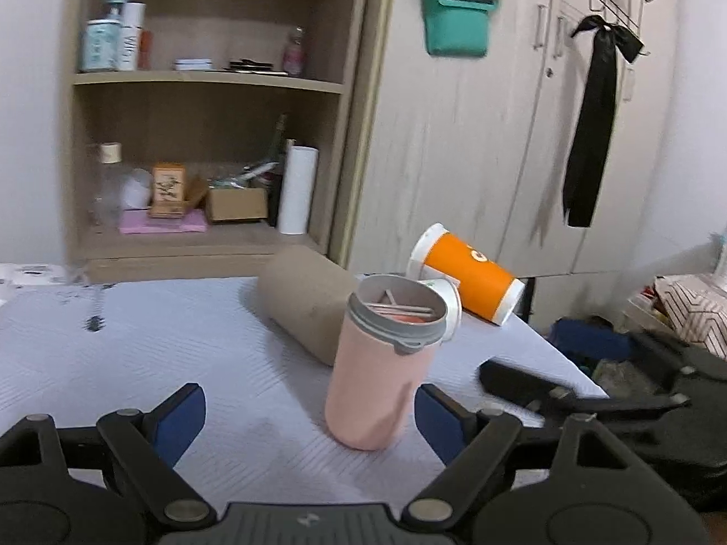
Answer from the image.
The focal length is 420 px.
Q: Tell me how wide the pink cup @ x=382, y=363 is.
A: 5.6 cm
